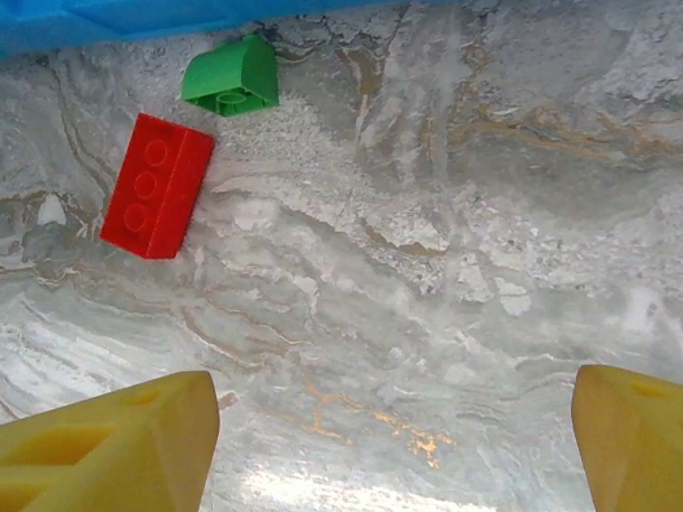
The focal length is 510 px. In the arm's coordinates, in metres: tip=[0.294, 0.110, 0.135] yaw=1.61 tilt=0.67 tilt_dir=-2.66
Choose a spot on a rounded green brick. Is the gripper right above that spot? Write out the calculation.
Rounded green brick: at (233, 77)
Spot straight below the gripper: (490, 330)
Error right in the picture: about -0.098 m
Error up in the picture: about 0.108 m
Picture right, in the arm's axes = (cos(yaw), sin(yaw)) = (cos(1.61), sin(1.61)) = (-0.039, 0.999)
Picture up, in the arm's axes = (-sin(yaw), cos(yaw)) = (-0.999, -0.039)
Move = error right * picture right + error up * picture up = -0.098 * (-0.039, 0.999) + 0.108 * (-0.999, -0.039) = (-0.104, -0.102) m
New position = tip + move = (0.294, 0.110) + (-0.104, -0.102) = (0.190, 0.008) m
Length of the move = sqrt((-0.104)^2 + (-0.102)^2) = 0.146 m
Lined up (within 0.02 m)? 0.146 >= 0.02, so no
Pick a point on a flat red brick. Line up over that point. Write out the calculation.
Flat red brick: at (158, 185)
Spot straight below the gripper: (490, 330)
Error right in the picture: about -0.146 m
Error up in the picture: about 0.067 m
Picture right, in the arm's axes = (cos(yaw), sin(yaw)) = (cos(1.61), sin(1.61)) = (-0.039, 0.999)
Picture up, in the arm's axes = (-sin(yaw), cos(yaw)) = (-0.999, -0.039)
Move = error right * picture right + error up * picture up = -0.146 * (-0.039, 0.999) + 0.067 * (-0.999, -0.039) = (-0.061, -0.148) m
New position = tip + move = (0.294, 0.110) + (-0.061, -0.148) = (0.233, -0.038) m
Length of the move = sqrt((-0.061)^2 + (-0.148)^2) = 0.160 m
Lined up before moving (within 0.02 m)? 0.160 >= 0.02, so no
